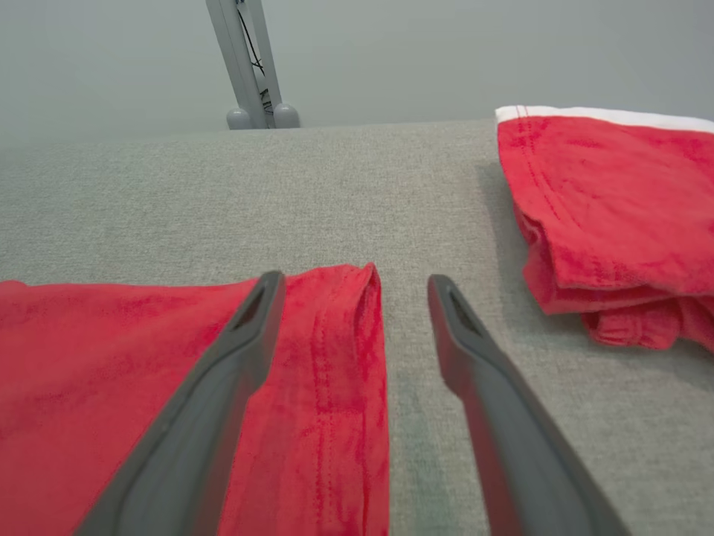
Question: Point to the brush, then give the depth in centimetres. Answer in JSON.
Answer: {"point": null, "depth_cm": null}

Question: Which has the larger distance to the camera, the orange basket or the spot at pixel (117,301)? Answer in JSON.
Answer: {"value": null}

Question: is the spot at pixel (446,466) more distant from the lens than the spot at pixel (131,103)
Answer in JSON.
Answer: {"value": false}

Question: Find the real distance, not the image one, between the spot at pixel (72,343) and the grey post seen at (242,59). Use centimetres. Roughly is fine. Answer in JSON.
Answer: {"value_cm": 50}

